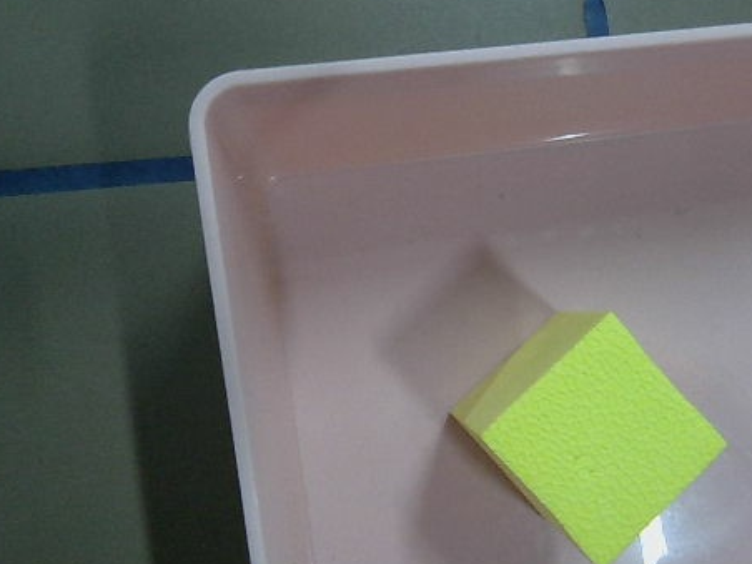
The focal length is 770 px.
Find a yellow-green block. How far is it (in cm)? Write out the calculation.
Location: (581, 418)
Edge pixels: (517, 349), (665, 508)
Apparent size = sqrt((665 - 517)^2 + (508 - 349)^2) = 217 px
Real size: about 7.9 cm
Depth = focal length * real size / apparent size = 770 * 7.9 / 217 = 28.0 cm
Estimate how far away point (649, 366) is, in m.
0.261
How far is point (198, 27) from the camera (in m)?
0.310
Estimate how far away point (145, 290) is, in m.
0.301
